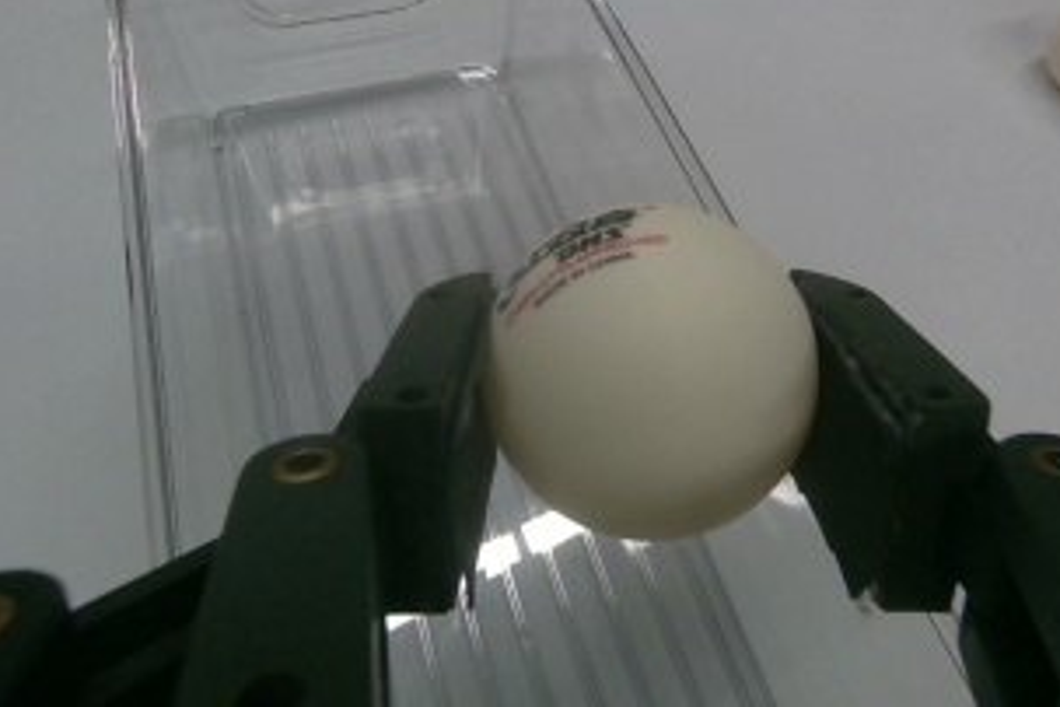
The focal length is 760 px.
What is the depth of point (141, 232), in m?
0.130
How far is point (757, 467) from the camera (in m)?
0.078
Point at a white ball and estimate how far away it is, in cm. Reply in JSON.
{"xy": [652, 376], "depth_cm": 7.0}
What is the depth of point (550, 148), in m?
0.242
